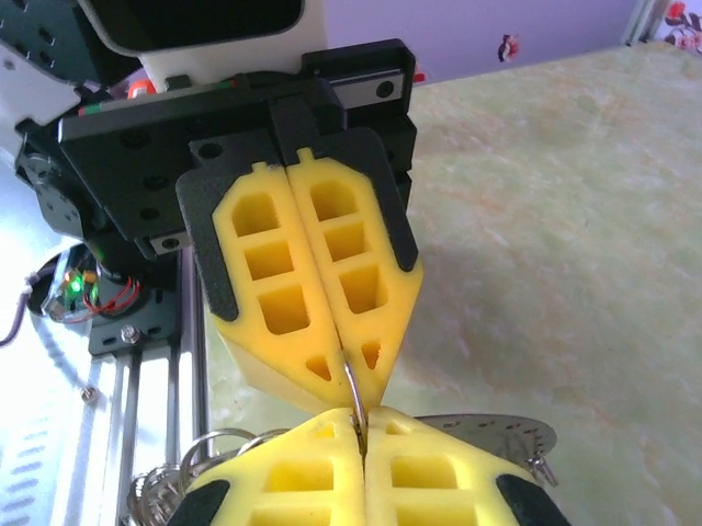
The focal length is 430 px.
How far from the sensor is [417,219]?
1.368 ft

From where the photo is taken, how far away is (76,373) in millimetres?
326

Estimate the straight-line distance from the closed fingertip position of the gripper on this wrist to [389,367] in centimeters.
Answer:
1.5

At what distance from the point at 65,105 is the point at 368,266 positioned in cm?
26.8

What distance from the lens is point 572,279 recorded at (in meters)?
0.358

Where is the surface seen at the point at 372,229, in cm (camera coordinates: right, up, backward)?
(0.4, 0.8, -10.6)

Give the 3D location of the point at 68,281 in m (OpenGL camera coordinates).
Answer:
(-0.253, -0.015, -0.375)

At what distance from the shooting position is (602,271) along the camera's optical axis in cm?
36.2

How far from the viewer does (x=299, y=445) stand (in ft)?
0.243

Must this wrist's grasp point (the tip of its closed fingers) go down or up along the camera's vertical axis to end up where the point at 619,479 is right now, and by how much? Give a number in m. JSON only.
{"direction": "down", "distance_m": 0.095}

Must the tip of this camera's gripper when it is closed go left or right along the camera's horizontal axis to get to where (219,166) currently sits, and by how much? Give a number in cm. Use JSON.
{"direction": "left", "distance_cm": 3.5}

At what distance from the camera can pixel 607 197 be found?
0.422 m

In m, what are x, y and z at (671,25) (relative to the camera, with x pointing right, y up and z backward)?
(0.500, 0.375, -0.666)

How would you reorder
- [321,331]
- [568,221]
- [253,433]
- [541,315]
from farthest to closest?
[568,221] > [541,315] > [253,433] > [321,331]

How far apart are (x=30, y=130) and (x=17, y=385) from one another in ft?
0.640

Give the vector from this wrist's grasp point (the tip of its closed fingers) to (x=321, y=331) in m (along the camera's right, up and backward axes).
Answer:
(-0.009, 0.021, -0.005)

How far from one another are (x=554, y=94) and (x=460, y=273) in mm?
343

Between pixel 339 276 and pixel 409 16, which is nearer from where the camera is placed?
pixel 339 276

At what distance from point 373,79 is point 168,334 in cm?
27.8

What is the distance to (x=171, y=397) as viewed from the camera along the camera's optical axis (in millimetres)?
312

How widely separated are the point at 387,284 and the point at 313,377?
0.028 metres

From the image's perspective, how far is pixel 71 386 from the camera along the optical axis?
319mm

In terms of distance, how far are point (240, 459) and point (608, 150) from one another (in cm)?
52.7

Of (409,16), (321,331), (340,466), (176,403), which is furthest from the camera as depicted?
(409,16)

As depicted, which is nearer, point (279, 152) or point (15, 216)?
point (279, 152)

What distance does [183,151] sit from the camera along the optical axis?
0.117 meters

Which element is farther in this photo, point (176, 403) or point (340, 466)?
point (176, 403)
